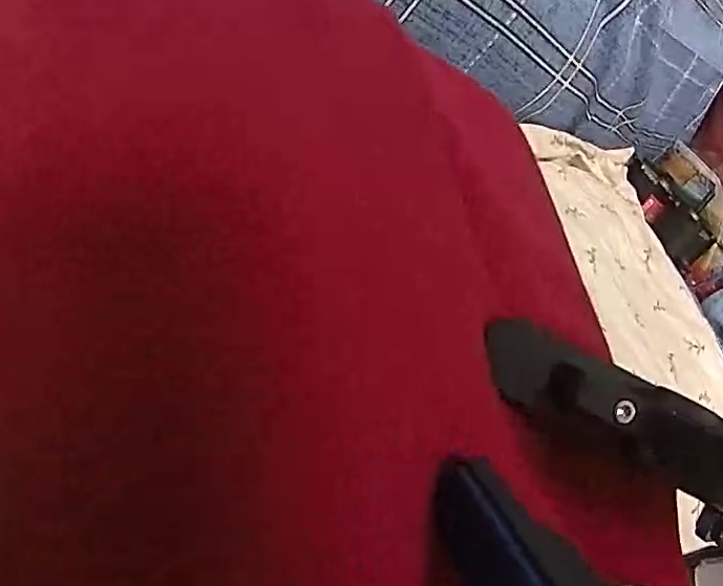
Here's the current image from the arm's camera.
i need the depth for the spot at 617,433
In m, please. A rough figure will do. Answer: 0.14m
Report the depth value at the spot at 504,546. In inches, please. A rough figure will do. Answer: 4in
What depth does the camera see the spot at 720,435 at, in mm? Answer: 122mm
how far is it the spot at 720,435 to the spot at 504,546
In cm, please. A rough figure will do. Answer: 6cm
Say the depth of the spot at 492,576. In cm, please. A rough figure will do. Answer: 10cm
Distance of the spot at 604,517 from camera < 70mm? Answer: nope
